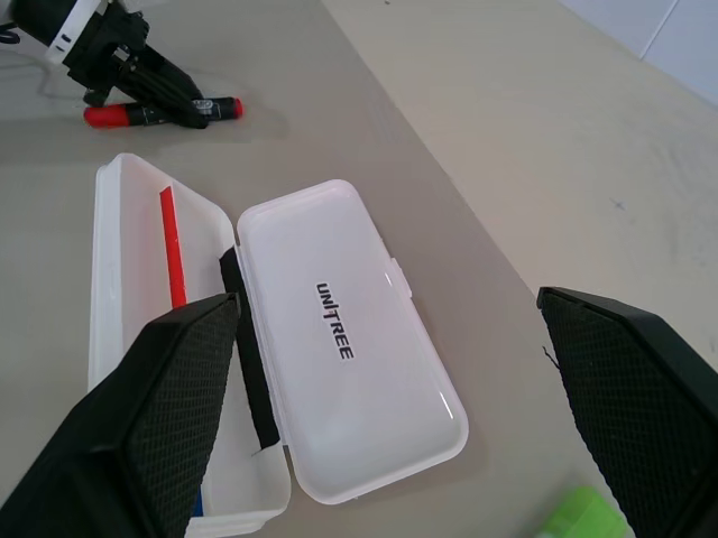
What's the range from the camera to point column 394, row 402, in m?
About 0.218 metres
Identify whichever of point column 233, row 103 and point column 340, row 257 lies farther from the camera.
Point column 233, row 103
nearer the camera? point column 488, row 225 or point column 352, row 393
Point column 352, row 393
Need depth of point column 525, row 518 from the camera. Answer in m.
About 0.200 metres
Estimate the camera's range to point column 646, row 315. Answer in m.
About 0.074 metres
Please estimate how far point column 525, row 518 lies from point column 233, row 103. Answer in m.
About 0.362 metres
